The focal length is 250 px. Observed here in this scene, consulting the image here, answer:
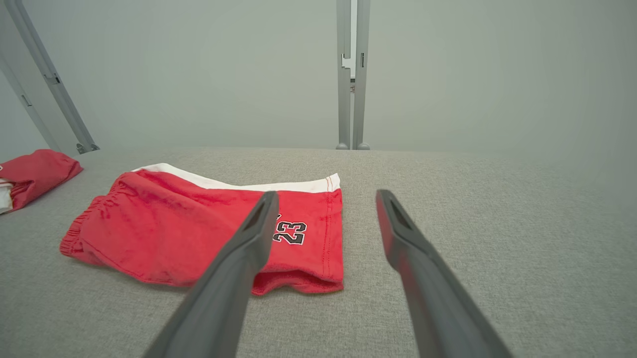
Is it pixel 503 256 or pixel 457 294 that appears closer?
pixel 457 294

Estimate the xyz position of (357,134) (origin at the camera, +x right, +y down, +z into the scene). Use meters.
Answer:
(0.128, -0.142, 0.793)

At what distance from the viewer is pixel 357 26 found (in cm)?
63.7

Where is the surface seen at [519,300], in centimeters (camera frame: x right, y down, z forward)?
(17.2, 10.5, 20.4)

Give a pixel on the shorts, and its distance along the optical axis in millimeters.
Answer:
(198, 228), 240 millimeters

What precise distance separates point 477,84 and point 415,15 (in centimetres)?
25.3

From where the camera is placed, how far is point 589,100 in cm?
62.9

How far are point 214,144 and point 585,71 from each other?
3.650 ft

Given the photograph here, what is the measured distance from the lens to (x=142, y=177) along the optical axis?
0.29 meters

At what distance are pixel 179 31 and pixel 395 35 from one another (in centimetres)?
60.8

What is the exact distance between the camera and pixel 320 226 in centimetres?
26.7

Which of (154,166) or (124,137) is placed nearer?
(154,166)

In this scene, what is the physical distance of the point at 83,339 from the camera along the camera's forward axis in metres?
0.20

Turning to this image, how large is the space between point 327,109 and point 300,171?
418 mm

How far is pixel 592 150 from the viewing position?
2.281 feet

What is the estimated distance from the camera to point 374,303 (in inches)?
8.15

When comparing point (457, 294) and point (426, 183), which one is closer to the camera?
point (457, 294)

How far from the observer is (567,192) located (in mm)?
328
